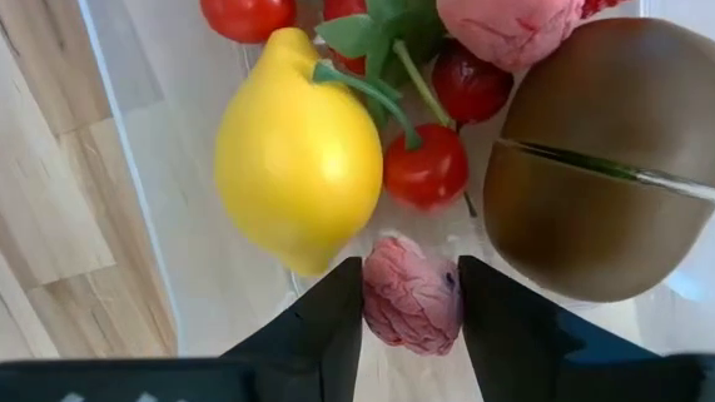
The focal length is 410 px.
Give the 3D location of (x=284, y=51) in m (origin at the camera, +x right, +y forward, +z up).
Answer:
(-0.017, 0.098, 0.036)

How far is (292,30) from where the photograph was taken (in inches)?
4.02

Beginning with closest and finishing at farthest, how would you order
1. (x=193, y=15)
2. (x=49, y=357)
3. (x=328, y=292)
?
(x=328, y=292) → (x=193, y=15) → (x=49, y=357)

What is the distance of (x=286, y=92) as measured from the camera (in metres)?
0.095

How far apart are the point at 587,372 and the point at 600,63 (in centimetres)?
6.2

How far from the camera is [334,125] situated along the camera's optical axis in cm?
9.5

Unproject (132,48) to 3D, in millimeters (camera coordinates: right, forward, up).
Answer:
(-80, 145, 54)

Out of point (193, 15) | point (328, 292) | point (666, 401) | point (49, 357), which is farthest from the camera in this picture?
point (49, 357)

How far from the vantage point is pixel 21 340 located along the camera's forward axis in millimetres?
183

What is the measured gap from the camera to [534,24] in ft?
0.267

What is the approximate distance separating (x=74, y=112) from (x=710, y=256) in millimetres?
245

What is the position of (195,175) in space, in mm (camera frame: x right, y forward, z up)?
(-63, 159, 10)

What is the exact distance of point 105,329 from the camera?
0.179 m

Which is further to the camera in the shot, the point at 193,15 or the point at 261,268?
the point at 261,268

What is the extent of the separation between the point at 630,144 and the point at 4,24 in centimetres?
19.8

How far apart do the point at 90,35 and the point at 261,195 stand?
0.104 m

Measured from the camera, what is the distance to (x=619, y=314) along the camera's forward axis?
15.2cm

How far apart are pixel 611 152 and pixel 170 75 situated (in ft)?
0.463

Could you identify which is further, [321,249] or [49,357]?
[49,357]

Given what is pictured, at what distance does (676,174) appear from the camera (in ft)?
0.262

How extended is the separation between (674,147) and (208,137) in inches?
5.58

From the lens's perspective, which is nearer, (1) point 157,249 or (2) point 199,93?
(2) point 199,93

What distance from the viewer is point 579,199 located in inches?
3.35
